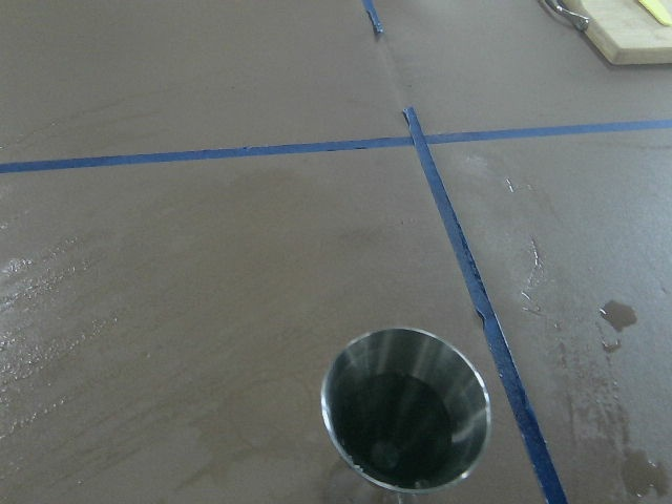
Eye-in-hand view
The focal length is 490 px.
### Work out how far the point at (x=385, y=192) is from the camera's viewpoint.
~13.7 inches.

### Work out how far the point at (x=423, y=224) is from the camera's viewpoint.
~13.0 inches.

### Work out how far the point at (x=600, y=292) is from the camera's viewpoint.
~11.9 inches.

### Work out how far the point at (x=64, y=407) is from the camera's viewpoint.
~9.7 inches.

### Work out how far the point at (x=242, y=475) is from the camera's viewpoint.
~9.1 inches.

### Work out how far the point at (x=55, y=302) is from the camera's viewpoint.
~11.2 inches.

